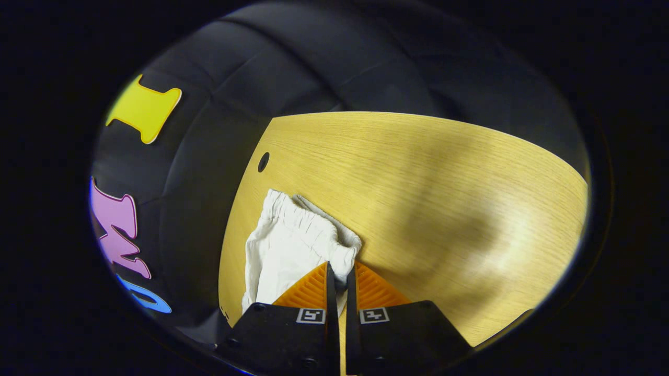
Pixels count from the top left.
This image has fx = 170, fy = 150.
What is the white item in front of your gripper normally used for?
Wearing as clothing
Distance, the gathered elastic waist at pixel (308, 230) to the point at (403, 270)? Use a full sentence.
A straight line from the gathered elastic waist at pixel (308, 230) to the point at (403, 270) would be 108 mm long.
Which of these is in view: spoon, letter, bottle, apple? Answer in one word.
Letter
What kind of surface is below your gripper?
A light wood-grain tabletop
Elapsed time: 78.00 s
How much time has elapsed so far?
78.00 seconds have elapsed.
